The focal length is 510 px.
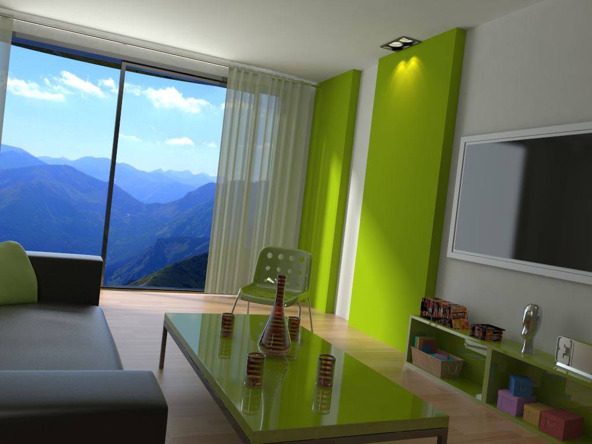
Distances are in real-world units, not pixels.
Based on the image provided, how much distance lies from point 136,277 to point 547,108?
393 inches

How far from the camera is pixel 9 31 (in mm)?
4820

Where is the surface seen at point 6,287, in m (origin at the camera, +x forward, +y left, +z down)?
(2.80, 1.58, 0.36)

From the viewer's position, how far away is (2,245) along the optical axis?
2922 millimetres

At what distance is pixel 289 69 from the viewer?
576cm

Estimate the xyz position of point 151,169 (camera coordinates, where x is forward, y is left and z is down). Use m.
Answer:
(11.53, 3.26, -1.19)

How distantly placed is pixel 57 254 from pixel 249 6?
2.38m

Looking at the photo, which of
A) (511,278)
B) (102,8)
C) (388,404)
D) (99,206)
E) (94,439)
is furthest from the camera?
(99,206)

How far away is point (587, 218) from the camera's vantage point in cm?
293

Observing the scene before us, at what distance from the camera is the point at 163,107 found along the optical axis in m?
11.5

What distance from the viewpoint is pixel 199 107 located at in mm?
11692

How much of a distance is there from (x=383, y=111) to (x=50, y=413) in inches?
170

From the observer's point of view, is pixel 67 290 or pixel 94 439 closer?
pixel 94 439

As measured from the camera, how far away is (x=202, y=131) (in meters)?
11.7

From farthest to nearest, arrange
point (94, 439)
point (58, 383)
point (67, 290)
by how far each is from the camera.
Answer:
point (67, 290)
point (58, 383)
point (94, 439)

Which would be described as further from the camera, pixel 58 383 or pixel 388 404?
pixel 388 404

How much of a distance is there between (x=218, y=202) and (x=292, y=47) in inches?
74.0

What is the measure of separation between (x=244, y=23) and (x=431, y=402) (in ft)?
11.1

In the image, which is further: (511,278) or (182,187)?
(182,187)

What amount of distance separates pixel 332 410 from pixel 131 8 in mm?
3887

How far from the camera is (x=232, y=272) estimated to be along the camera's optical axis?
590 centimetres

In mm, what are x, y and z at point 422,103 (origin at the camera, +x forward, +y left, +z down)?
(4321, -1065, -1001)

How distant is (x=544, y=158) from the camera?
10.6 ft
